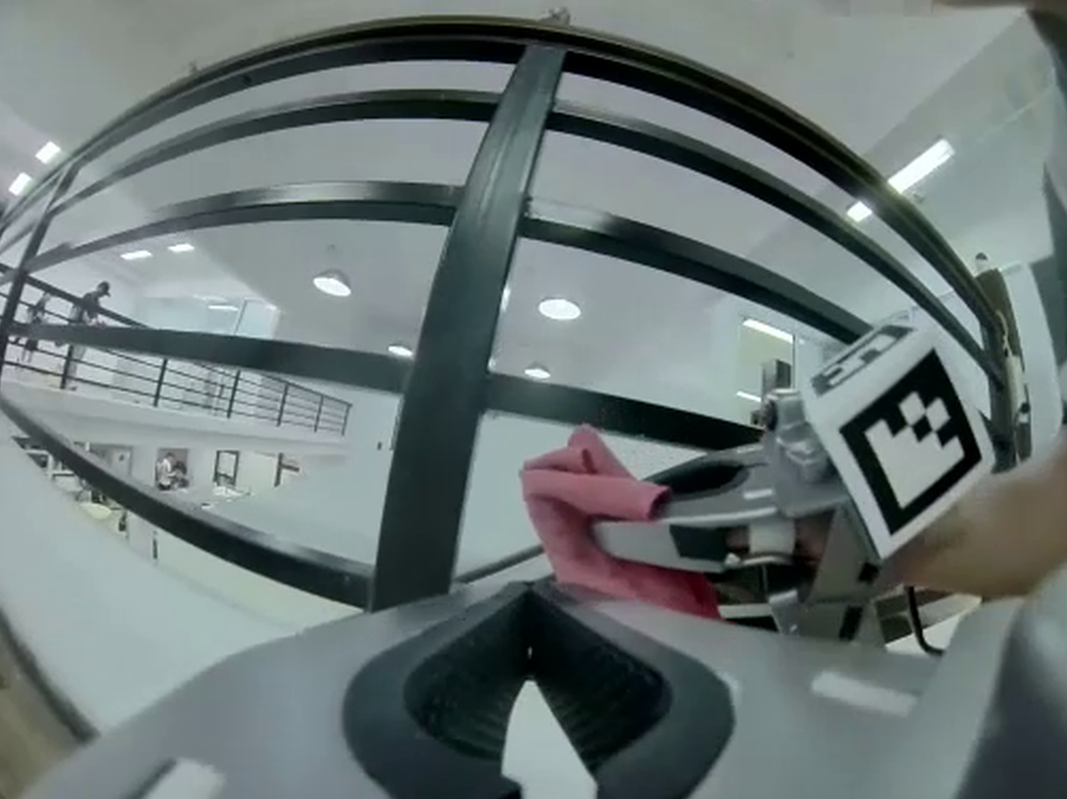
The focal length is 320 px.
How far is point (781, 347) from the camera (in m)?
2.99
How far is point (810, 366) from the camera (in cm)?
287.3
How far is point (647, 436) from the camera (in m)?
0.26
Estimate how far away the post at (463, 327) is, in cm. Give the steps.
True span ~ 5.6 cm
Opposite edges: (424, 319), (493, 334)
Span in pixels = sqrt((493 - 424)**2 + (334 - 319)**2) = 71 px
Distance from the camera = focal length * true span / span in pixels = 320 * 5.6 / 71 = 25.2 cm
